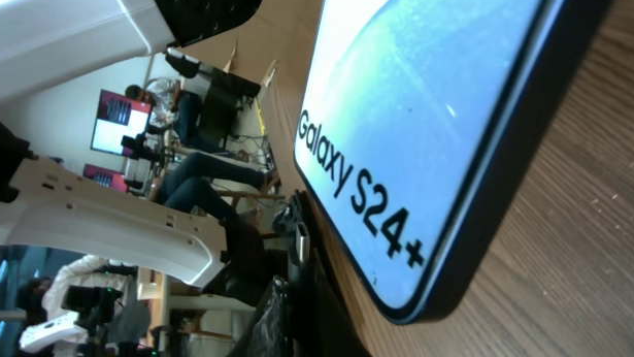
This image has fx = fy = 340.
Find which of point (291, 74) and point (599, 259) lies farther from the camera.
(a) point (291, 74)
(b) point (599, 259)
a
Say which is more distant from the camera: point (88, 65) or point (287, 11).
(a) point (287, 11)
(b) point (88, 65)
a
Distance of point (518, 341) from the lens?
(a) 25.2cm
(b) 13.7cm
a
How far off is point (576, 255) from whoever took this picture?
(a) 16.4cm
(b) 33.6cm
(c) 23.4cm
c
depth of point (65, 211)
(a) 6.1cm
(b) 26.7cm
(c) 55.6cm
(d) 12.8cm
b
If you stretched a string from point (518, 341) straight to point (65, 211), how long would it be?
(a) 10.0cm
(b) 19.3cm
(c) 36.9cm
c
